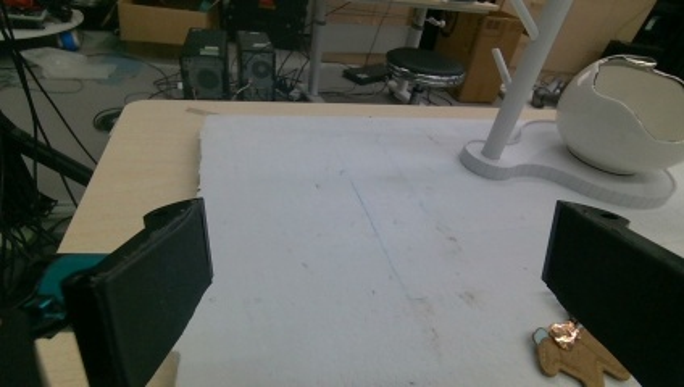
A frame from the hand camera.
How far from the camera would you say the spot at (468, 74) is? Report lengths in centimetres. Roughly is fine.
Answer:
The distance from the camera to the spot at (468, 74) is 213 centimetres.
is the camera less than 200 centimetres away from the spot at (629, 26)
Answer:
no
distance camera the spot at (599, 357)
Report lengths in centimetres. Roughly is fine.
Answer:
From where the picture was taken, the spot at (599, 357) is about 21 centimetres away.
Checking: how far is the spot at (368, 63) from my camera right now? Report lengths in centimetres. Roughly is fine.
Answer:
The camera sees the spot at (368, 63) at a depth of 224 centimetres.
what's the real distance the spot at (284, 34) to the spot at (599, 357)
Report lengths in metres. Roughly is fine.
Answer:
The direct distance between the spot at (284, 34) and the spot at (599, 357) works out to 2.71 metres.
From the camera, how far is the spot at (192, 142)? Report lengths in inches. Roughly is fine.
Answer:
From the viewpoint of this photo, the spot at (192, 142) is 14 inches away.
